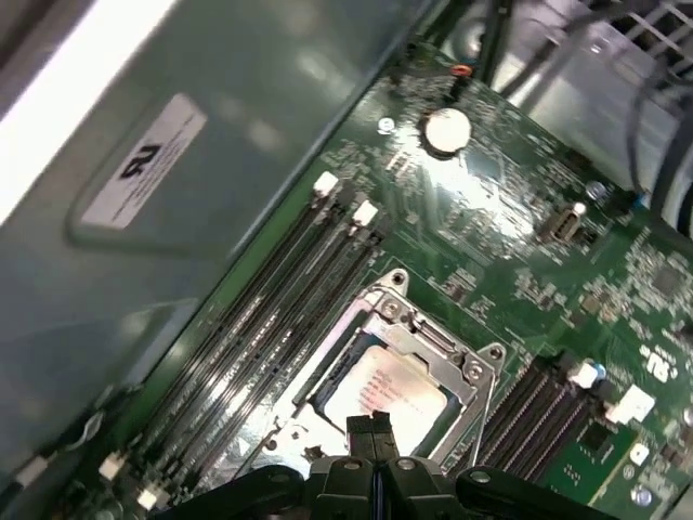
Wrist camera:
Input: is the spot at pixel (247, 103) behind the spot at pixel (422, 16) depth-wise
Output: Nope.
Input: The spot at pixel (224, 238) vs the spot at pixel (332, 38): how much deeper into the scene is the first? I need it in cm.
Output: 4 cm.
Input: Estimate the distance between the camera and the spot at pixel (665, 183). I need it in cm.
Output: 16 cm.
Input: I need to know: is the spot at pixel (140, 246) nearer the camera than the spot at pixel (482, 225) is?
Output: Yep.
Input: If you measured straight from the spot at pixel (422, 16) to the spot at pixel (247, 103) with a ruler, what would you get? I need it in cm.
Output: 13 cm.
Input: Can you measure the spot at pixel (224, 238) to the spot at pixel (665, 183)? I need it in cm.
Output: 17 cm.
